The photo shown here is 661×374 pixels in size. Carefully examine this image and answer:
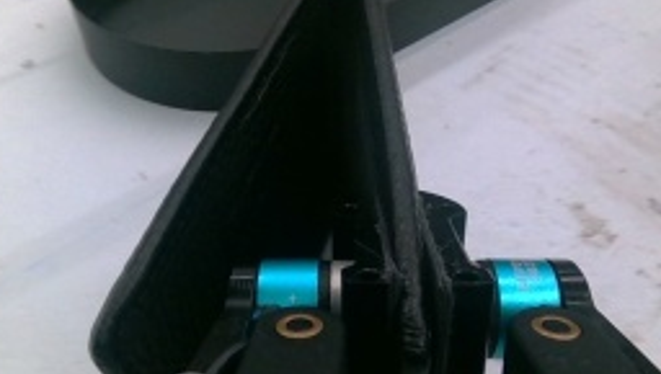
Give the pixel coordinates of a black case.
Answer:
(313, 184)

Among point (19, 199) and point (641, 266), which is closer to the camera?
point (641, 266)

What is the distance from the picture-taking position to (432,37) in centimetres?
29.3

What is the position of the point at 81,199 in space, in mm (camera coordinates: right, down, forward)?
(-95, 5, 216)

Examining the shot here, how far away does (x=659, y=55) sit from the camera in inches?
11.25

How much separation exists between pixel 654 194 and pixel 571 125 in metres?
0.047

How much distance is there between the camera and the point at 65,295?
186 mm

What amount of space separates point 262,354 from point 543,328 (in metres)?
0.037

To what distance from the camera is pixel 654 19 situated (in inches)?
12.16

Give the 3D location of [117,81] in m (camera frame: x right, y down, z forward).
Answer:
(-0.096, -0.047, 0.260)

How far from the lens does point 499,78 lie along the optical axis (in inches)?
10.62

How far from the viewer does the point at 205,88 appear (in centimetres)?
24.2

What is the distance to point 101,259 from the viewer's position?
19.6 cm

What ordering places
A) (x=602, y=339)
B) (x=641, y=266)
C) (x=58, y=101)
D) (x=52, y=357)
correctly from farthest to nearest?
(x=58, y=101) → (x=641, y=266) → (x=52, y=357) → (x=602, y=339)

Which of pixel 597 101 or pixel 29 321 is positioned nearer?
pixel 29 321

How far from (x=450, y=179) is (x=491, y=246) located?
35mm

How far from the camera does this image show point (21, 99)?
0.845 feet

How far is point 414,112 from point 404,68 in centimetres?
3.3
